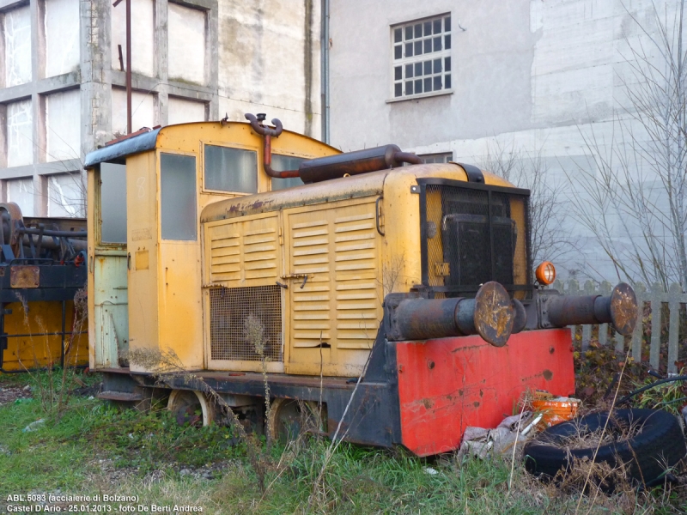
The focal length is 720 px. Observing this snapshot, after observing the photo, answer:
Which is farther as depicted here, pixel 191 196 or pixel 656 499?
pixel 191 196

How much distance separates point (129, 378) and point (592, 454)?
437 centimetres

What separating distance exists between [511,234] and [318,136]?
13.7 m

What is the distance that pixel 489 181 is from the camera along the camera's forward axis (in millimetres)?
5320

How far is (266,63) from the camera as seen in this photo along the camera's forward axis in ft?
58.5

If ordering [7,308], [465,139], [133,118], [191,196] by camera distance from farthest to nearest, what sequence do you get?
[133,118] → [465,139] → [7,308] → [191,196]

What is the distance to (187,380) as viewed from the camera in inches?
219

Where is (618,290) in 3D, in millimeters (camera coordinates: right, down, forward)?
(1908, 229, 5023)

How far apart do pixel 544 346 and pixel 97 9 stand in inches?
523

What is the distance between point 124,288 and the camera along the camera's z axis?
7254 mm

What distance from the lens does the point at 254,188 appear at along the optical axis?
6.61 meters

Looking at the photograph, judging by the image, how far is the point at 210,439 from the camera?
5.66 m

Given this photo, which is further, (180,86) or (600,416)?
(180,86)

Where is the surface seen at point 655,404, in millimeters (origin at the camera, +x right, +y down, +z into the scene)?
(2585, 1220, 6000)

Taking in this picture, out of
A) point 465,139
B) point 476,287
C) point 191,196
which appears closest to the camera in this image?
point 476,287

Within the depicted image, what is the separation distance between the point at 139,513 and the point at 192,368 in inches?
99.3

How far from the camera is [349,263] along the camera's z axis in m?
5.10

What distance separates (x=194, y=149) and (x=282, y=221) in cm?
124

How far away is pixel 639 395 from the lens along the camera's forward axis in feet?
20.6

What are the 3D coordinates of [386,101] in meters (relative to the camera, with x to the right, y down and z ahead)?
(0.85, -3.13, 14.57)

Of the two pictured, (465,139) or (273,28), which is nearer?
(465,139)

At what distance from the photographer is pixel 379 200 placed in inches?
192

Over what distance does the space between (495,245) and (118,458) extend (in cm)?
317
